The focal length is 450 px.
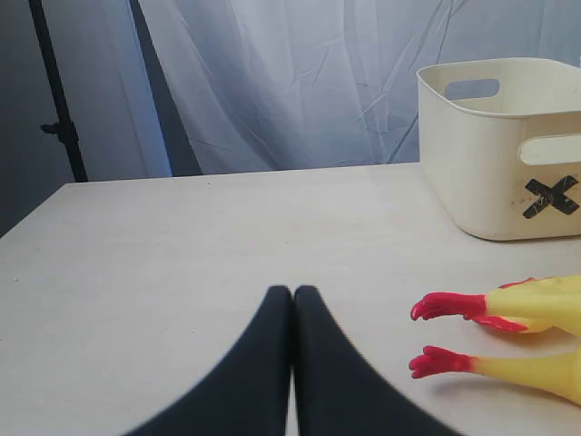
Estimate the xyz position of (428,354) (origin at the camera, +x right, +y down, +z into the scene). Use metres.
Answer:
(0.101, 0.114, 0.329)

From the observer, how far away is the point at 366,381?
0.243 feet

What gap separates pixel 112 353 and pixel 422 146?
474 millimetres

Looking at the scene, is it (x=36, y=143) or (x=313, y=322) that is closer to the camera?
(x=313, y=322)

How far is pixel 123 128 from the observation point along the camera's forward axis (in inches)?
42.71

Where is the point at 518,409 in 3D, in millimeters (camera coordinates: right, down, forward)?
(161, 149, 319)

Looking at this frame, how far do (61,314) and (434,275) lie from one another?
0.381 metres

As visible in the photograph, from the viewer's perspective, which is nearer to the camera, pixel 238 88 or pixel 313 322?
pixel 313 322

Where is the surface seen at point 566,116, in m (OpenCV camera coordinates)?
(0.256, -0.075, 0.418)

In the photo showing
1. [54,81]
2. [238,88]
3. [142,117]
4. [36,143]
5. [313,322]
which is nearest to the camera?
[313,322]

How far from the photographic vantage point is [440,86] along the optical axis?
24.60 inches

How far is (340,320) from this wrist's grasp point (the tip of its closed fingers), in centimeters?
30.7

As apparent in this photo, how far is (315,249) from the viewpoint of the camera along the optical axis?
51.7 cm

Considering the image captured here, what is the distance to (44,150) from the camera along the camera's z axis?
3.200ft

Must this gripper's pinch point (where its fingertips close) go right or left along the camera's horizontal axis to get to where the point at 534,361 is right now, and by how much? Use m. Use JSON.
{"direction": "right", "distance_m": 0.172}

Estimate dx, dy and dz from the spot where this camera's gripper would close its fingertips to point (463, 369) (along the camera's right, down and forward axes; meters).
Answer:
(0.122, 0.090, 0.202)

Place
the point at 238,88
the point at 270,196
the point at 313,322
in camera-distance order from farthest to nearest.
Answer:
the point at 238,88 > the point at 270,196 > the point at 313,322

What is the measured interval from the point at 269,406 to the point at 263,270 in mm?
429

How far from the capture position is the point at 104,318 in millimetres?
448

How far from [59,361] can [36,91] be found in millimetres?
690

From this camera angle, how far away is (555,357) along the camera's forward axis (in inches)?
12.75

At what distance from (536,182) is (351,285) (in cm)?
21.4

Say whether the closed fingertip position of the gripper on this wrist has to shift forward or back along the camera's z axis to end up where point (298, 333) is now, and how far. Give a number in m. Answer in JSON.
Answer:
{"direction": "back", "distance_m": 0.025}

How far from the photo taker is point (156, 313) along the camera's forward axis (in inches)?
17.58

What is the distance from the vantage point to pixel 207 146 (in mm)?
1003

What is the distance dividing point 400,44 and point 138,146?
0.685 meters

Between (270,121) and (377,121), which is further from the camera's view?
(270,121)
